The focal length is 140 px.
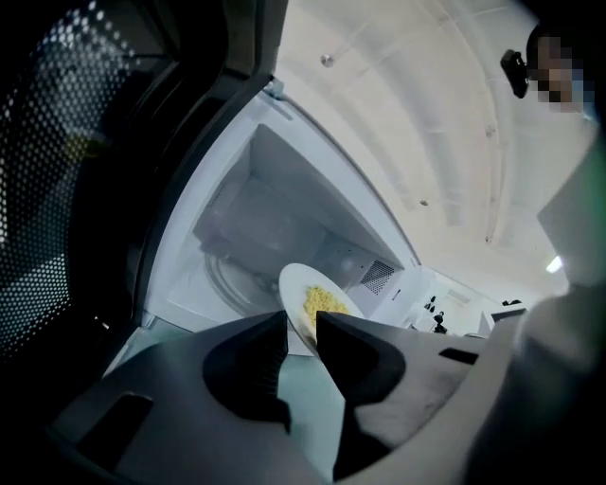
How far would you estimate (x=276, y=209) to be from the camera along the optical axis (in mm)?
376

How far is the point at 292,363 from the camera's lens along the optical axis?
18.2 centimetres

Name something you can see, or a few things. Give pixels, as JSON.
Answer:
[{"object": "plate", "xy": [294, 289]}]

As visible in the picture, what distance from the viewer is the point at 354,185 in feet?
0.421

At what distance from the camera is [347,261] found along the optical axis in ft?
1.064

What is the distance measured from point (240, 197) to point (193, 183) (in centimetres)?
27.0

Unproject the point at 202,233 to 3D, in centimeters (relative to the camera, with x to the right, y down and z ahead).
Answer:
(-18.1, -1.6, 22.8)

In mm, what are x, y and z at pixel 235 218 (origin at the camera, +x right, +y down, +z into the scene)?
(-173, -62, 346)

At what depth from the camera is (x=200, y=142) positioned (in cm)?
6.1

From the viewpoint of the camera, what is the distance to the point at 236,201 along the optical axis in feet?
1.068

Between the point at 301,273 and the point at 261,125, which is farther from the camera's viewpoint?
the point at 301,273

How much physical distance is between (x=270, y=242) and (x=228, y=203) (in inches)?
6.11

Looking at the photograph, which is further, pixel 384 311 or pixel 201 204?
pixel 384 311

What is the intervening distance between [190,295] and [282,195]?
30.4 centimetres

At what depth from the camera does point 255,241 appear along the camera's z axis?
0.384 m

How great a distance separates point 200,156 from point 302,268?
5.24 inches

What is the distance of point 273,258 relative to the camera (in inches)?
16.28

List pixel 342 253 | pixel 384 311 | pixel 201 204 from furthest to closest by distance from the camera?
pixel 342 253
pixel 384 311
pixel 201 204
